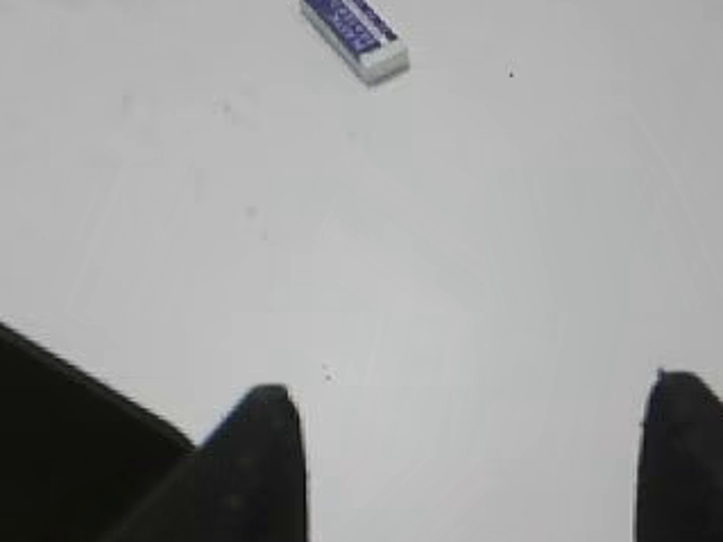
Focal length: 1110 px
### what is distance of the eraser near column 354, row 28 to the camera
42.3 cm.

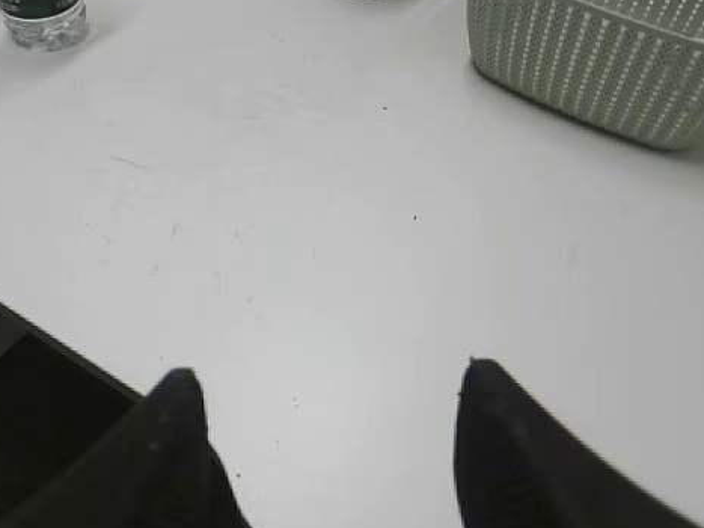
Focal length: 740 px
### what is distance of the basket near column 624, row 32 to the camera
43.7 cm.

